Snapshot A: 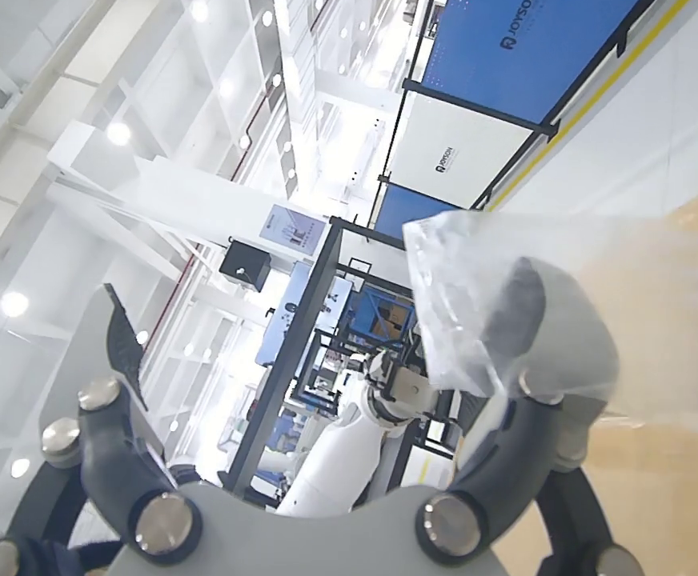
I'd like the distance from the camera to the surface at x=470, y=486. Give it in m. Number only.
0.07
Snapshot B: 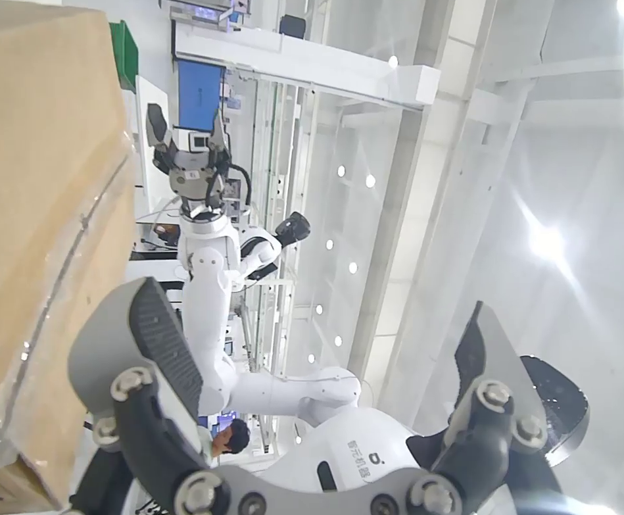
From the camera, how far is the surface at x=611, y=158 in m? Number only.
3.26
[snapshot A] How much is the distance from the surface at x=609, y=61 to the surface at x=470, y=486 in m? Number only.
2.75
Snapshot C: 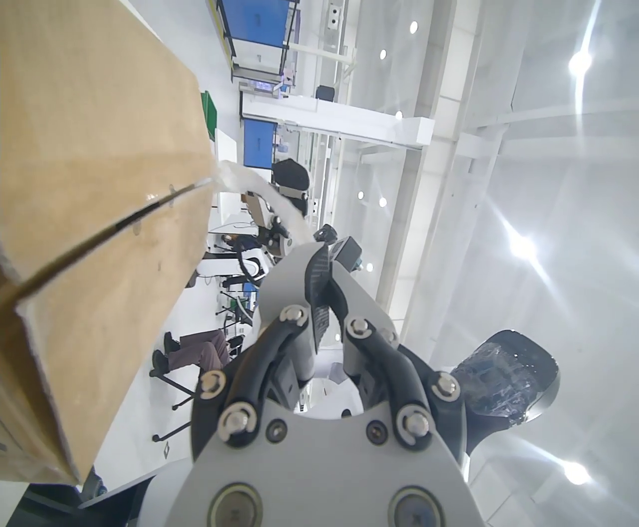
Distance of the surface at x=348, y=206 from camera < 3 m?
no
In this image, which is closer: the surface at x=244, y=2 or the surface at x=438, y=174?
surface at x=244, y=2
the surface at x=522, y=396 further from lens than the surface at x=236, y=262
no
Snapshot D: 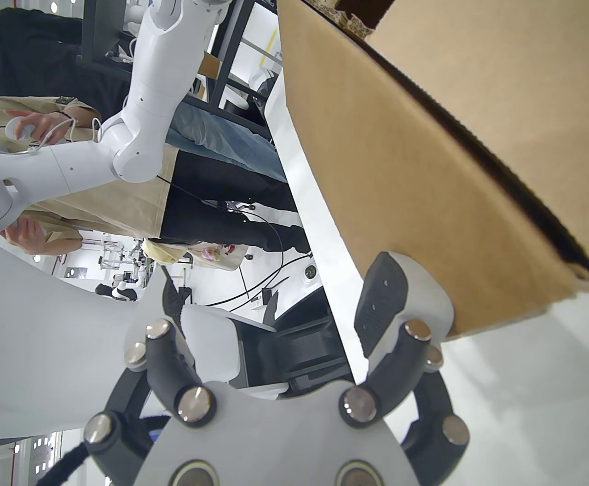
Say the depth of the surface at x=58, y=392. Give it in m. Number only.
0.27
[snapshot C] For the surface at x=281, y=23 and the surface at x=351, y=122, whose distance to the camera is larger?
surface at x=351, y=122
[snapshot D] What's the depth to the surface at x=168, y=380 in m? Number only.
0.06
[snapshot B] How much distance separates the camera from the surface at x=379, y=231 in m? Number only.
6.16
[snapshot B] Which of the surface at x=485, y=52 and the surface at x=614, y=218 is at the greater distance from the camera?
surface at x=485, y=52
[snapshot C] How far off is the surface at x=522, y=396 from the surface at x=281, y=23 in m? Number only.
4.44
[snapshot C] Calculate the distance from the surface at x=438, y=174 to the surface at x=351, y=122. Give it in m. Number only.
1.84
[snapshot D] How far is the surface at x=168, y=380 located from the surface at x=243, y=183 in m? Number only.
0.94
